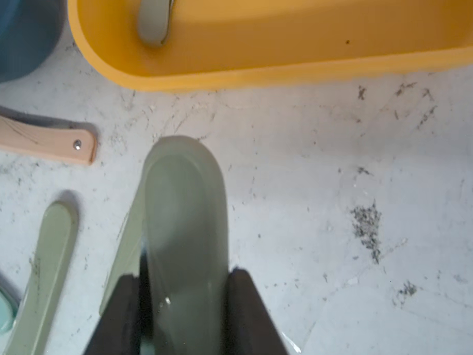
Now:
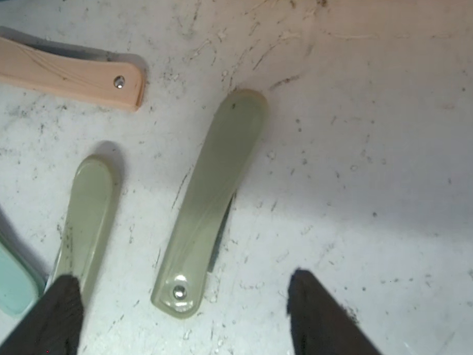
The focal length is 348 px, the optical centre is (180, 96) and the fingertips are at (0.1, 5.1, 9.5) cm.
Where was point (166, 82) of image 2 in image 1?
[112, 143]
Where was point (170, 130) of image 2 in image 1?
[115, 179]
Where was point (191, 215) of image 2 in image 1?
[130, 244]
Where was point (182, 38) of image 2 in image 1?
[125, 110]
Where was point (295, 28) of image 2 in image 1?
[203, 101]
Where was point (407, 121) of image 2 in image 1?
[279, 166]
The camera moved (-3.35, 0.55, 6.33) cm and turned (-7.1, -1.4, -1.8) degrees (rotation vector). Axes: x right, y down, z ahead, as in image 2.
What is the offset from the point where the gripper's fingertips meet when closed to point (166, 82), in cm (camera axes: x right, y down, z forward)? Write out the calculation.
In image 1: (112, 143)
Lens distortion: small
Corrected for the turn = (112, 143) rotated by (7.1, 1.4, 1.8) degrees = (121, 97)
Parallax in x = 121 - 166 = -45 px
Pixels from centre = 121 - 180 = -59 px
Depth = (focal length × move right - pixels from centre × move ahead) / parallax = (348 × (-3.35) - (-59) × 6.33) / (-45) = (-1165.8 - (-373.47)) / (-45) = -792.33 / (-45) = 17.6 cm
Right of the camera = (x - centre x) × depth / focal length = (166 - 180) × 17.6 / 348 = -0.7 cm
Down from the camera = (y - centre y) × depth / focal length = (82 - 96) × 17.6 / 348 = -0.7 cm
From the fingertips = (right, down, depth) - fingertips = (-0.7, -0.7, 17.6) - (0.1, 5.1, 9.5) = (-0.8, -5.8, 8.1) cm
Between the fingers? no
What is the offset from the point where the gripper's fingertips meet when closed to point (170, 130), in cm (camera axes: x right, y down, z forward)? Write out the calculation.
In image 1: (115, 179)
Lens distortion: small
Corrected for the turn = (115, 179) rotated by (7.1, 1.4, 1.8) degrees = (123, 132)
Parallax in x = 123 - 170 = -47 px
Pixels from centre = 123 - 180 = -57 px
Depth = (focal length × move right - pixels from centre × move ahead) / parallax = (348 × (-3.35) - (-57) × 6.33) / (-47) = (-1165.8 - (-360.81)) / (-47) = -804.99 / (-47) = 17.1 cm
Right of the camera = (x - centre x) × depth / focal length = (170 - 180) × 17.1 / 348 = -0.5 cm
Down from the camera = (y - centre y) × depth / focal length = (130 - 96) × 17.1 / 348 = 1.7 cm
From the fingertips = (right, down, depth) - fingertips = (-0.5, 1.7, 17.1) - (0.1, 5.1, 9.5) = (-0.6, -3.4, 7.6) cm
Between the fingers? no
